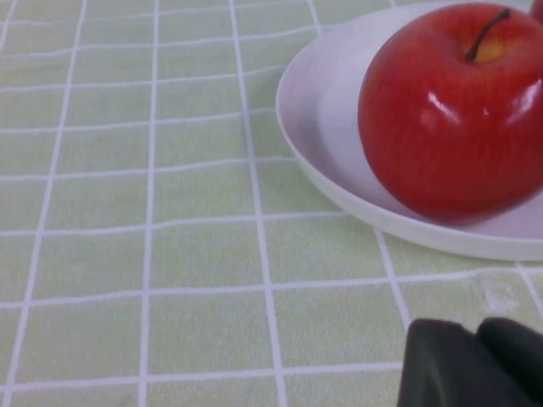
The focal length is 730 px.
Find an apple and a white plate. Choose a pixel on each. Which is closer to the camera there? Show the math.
Apple: at (468, 91), depth ≈ 25.3 cm
White plate: at (316, 97), depth ≈ 37.2 cm
Depths: 25.3 < 37.2
Closer: apple
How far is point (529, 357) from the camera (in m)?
0.096
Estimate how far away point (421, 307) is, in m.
0.276
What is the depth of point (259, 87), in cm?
39.4
